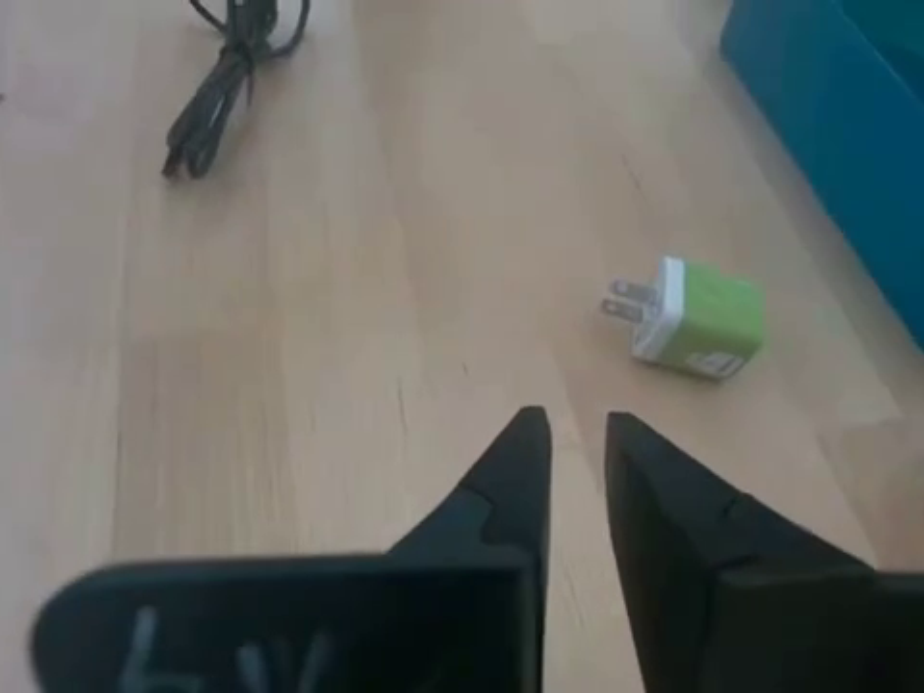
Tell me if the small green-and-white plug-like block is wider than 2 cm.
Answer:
yes
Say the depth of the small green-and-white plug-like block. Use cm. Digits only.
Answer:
21.7
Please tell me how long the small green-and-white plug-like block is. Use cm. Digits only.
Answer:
5.5
